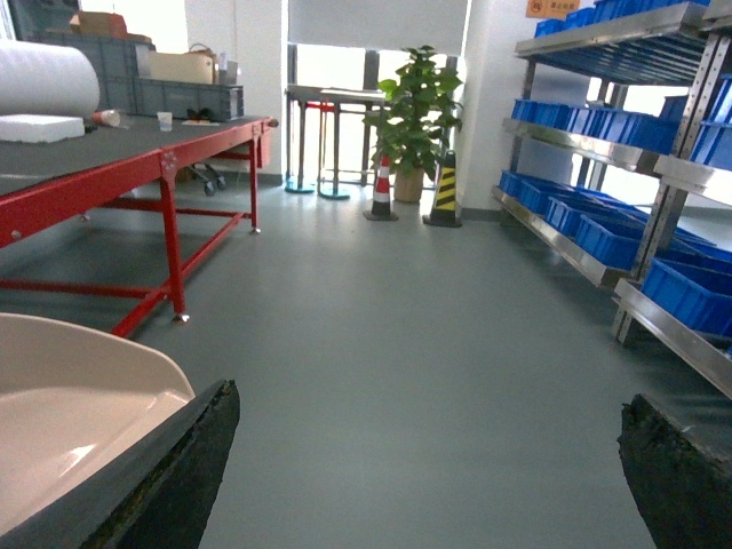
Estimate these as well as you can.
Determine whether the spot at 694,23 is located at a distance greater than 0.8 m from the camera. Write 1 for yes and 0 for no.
1
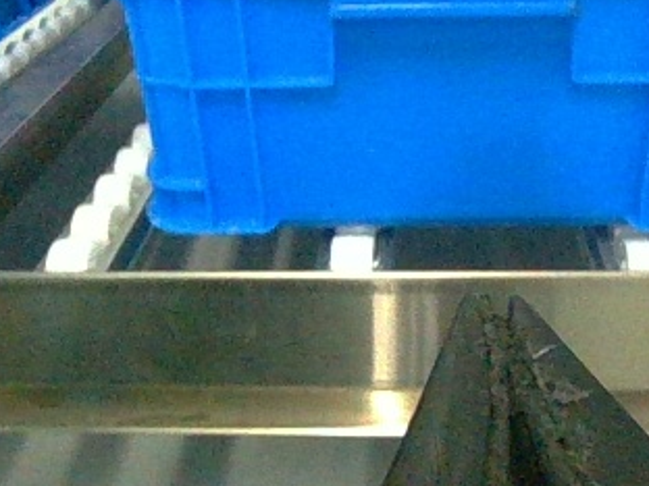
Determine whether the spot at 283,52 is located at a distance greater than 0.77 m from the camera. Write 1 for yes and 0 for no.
0
